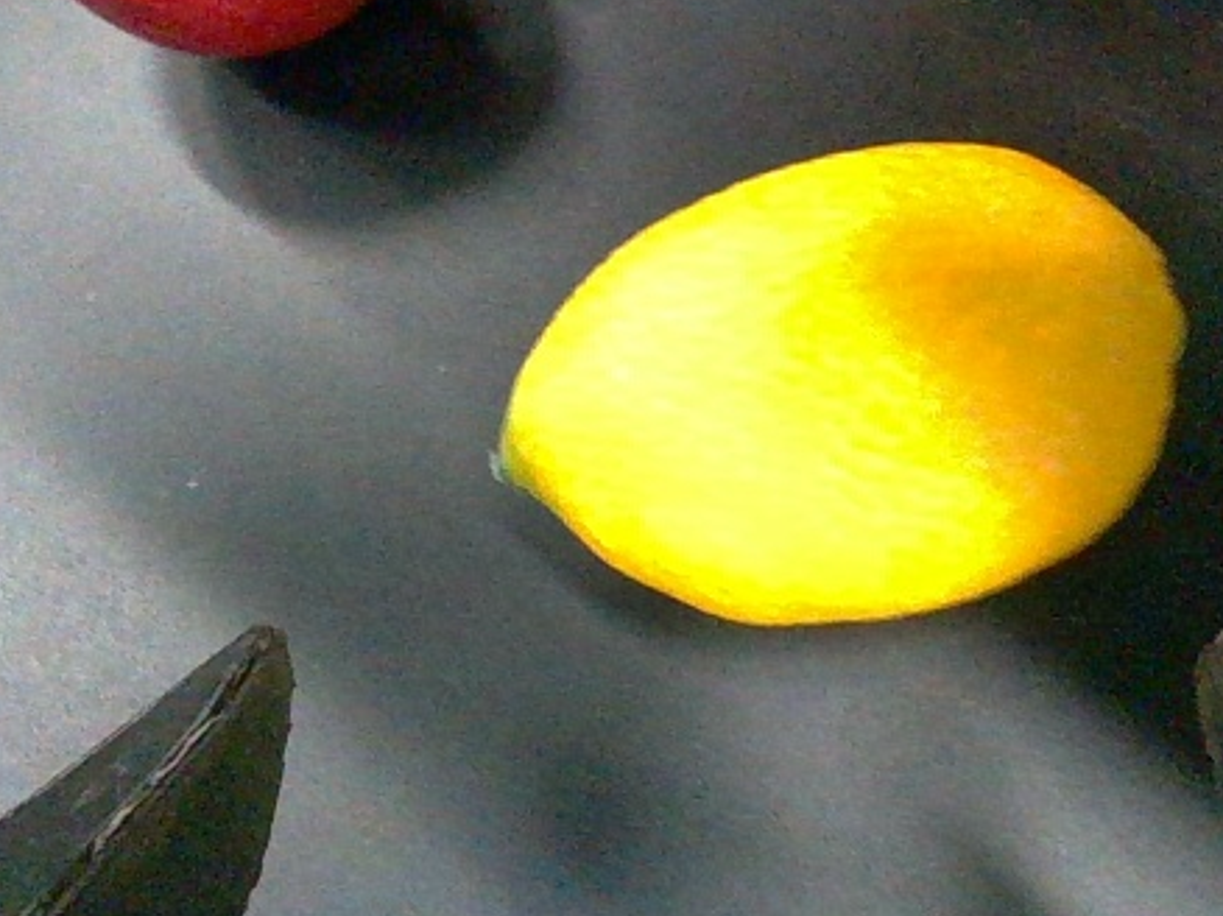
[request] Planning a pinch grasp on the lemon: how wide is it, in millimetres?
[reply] 54
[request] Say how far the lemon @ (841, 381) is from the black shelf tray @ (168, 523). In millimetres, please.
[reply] 124
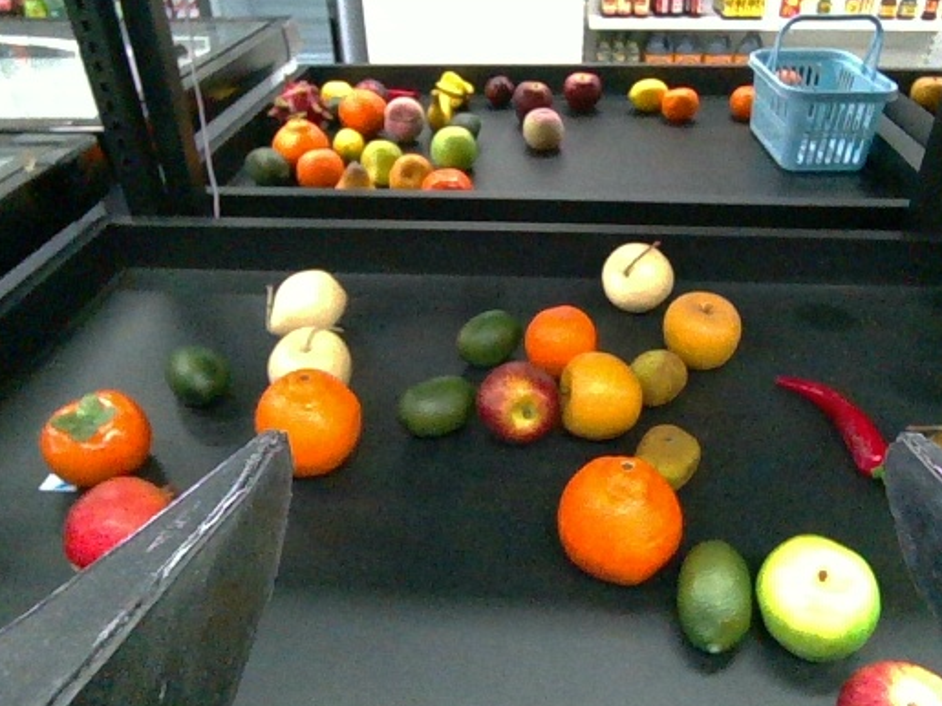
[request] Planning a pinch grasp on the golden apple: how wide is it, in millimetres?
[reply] 84
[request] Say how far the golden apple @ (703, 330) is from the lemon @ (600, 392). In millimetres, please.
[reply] 165
